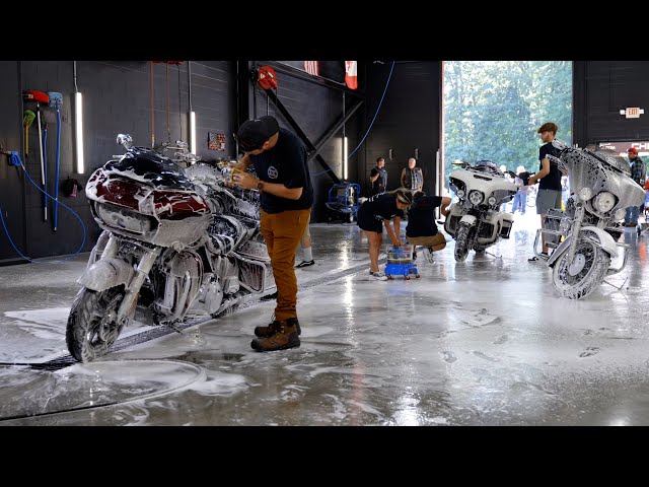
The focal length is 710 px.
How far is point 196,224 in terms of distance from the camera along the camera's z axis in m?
4.01

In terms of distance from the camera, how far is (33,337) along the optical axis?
14.7 ft

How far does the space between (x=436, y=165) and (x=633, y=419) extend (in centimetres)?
1784

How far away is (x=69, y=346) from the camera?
12.1 feet

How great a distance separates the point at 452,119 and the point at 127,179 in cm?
2437

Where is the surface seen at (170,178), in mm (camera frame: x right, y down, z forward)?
(-829, -353, 3857)

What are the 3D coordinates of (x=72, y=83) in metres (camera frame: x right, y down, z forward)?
(-3.49, -2.21, 9.91)

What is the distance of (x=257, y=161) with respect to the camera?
14.0 ft

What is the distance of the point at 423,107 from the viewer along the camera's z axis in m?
20.5

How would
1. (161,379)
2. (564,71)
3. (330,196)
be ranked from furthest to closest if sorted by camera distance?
(564,71) > (330,196) > (161,379)

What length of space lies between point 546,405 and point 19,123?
786 cm

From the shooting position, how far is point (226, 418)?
9.39 feet

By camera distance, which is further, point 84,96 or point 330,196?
point 330,196

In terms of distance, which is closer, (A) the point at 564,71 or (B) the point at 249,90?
(B) the point at 249,90

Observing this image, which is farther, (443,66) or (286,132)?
(443,66)

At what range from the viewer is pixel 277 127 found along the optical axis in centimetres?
405

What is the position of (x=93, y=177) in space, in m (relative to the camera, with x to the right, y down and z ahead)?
(-1.23, -0.35, 3.80)

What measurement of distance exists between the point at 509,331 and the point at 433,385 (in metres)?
1.46

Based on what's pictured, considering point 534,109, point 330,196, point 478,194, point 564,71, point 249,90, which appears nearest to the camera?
point 478,194

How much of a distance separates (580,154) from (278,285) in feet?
10.5

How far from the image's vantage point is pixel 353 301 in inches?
229

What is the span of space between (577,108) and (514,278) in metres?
13.3

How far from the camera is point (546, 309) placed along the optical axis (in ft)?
17.8
